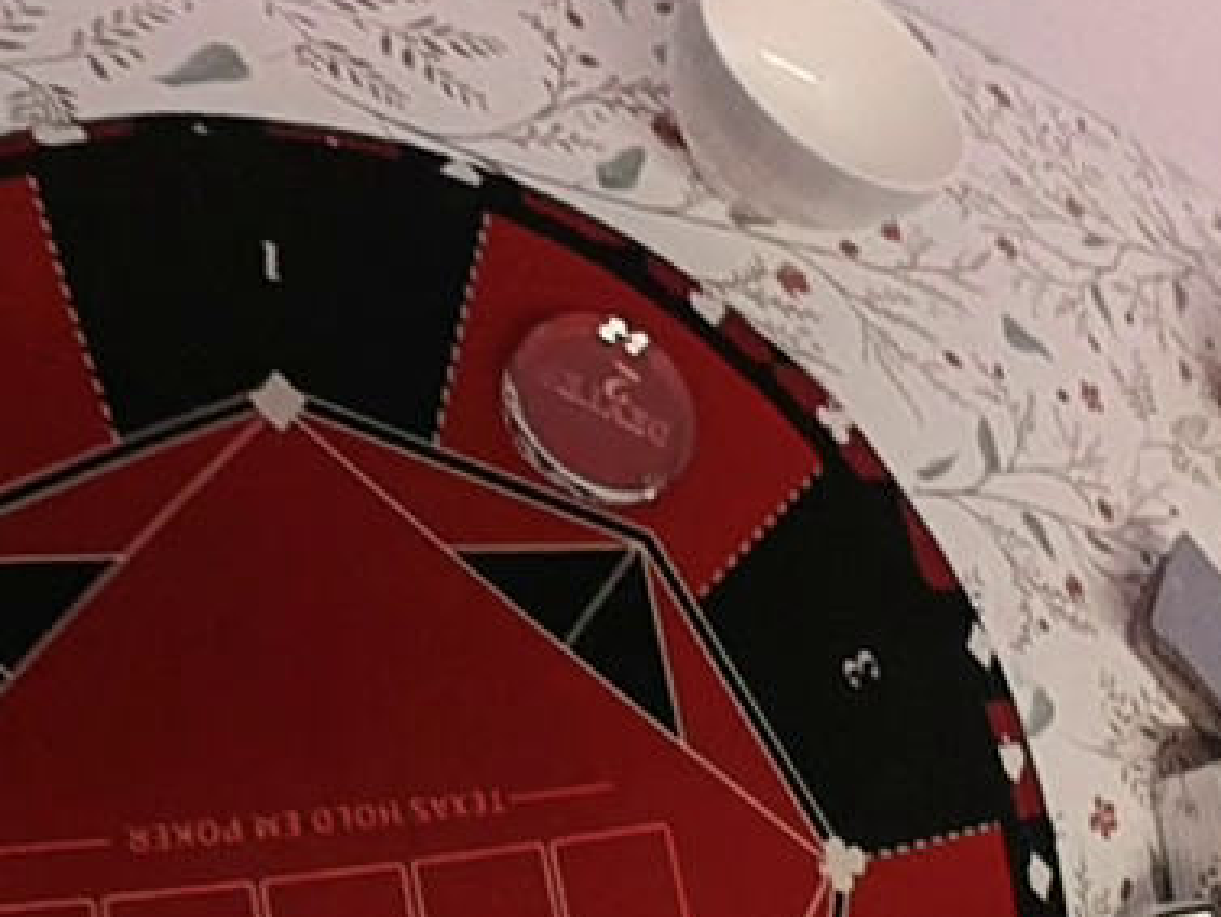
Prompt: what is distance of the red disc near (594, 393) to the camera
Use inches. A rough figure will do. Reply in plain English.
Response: The red disc near (594, 393) lies at roughly 13 inches from the camera.

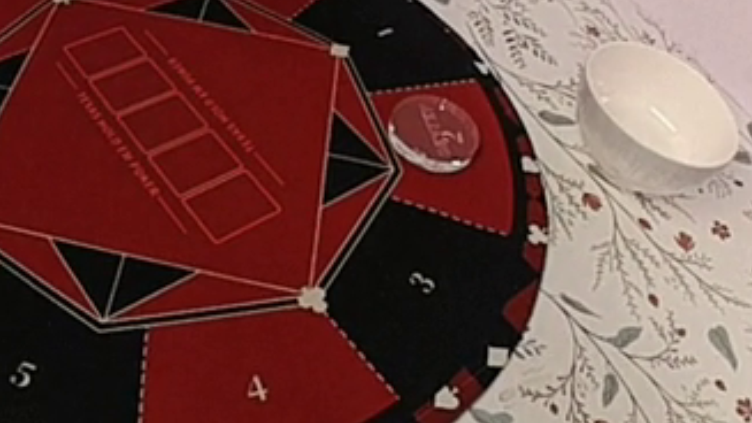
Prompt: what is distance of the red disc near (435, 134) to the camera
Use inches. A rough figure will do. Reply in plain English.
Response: The red disc near (435, 134) lies at roughly 20 inches from the camera.

